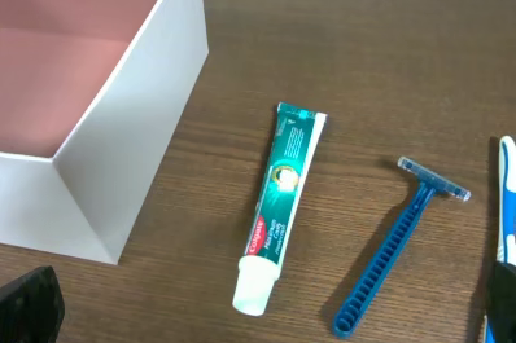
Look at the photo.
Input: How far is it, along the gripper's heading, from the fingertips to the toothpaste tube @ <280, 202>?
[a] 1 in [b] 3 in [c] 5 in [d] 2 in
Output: [c]
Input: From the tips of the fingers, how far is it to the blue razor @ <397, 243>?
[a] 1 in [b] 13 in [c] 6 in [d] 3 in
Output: [c]
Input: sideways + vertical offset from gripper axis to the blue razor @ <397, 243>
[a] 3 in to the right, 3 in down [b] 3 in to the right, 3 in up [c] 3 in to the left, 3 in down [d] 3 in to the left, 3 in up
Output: [a]
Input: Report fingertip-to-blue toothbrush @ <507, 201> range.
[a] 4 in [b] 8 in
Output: [b]
